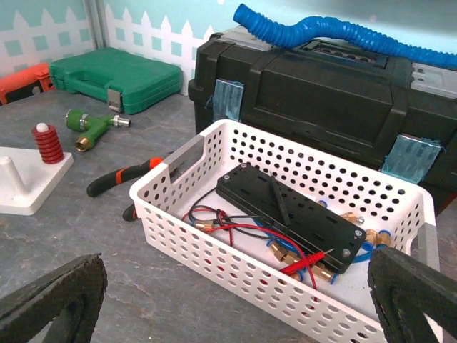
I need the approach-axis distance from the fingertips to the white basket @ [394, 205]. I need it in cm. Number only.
22.6
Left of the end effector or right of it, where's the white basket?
right
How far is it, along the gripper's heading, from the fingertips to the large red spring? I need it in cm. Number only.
28.8
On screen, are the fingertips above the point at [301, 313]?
yes
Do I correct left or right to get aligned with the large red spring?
left
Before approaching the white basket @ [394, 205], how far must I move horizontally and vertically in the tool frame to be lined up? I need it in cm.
right by 20.9 and down by 12.5
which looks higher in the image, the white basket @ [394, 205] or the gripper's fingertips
the white basket @ [394, 205]
